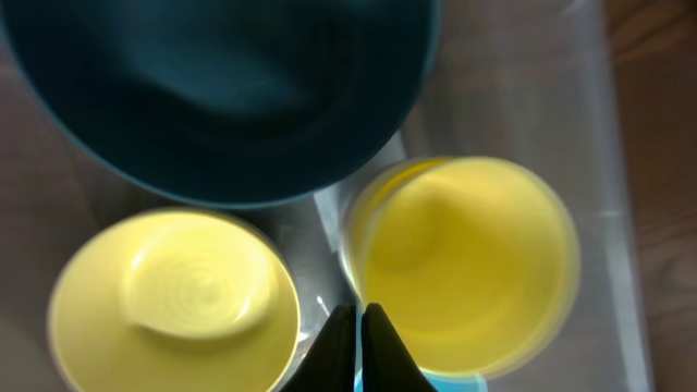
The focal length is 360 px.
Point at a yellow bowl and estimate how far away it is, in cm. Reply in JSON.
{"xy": [175, 309], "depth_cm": 22.3}
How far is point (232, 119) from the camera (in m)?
0.211
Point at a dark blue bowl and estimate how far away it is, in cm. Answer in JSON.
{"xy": [233, 98], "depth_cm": 21.0}
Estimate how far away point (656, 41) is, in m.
0.284
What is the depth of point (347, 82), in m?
0.207
